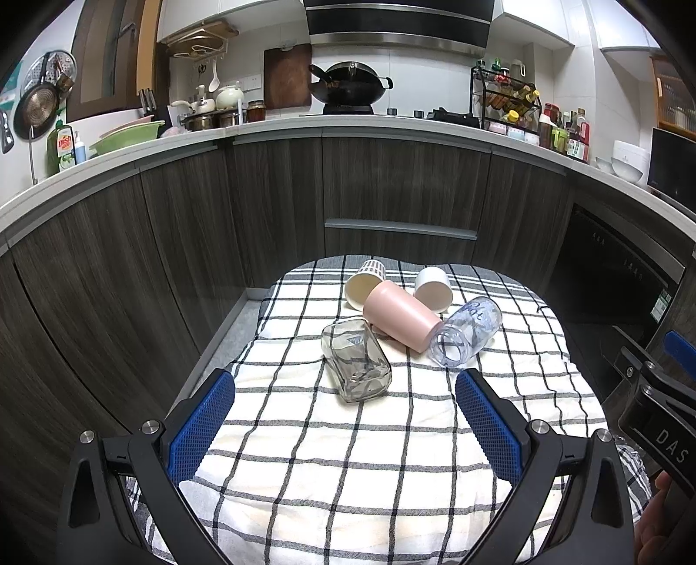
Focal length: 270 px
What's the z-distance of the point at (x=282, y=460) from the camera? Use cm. Roughly 24.6 centimeters.
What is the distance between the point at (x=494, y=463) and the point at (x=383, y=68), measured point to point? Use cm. Roughly 156.3 centimeters.
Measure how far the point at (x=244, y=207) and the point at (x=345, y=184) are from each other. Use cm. Roughly 42.0 centimeters.
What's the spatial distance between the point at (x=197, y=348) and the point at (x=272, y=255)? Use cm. Roughly 49.5 centimeters.
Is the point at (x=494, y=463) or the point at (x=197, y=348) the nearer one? The point at (x=494, y=463).
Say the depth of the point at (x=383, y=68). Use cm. Roughly 100.8 centimeters.
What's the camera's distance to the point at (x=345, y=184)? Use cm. Roughly 89.3 centimeters.
